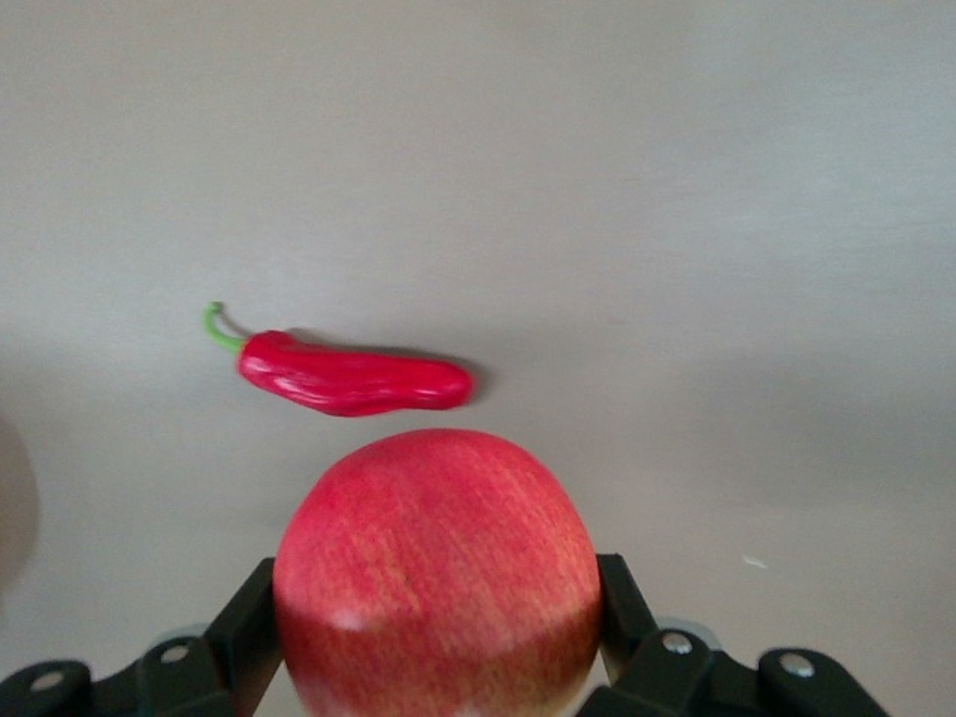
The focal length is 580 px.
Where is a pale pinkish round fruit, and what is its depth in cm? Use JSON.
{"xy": [439, 586], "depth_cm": 10.7}
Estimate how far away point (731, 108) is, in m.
0.287
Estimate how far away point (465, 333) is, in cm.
33.3
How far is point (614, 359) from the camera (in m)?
0.316
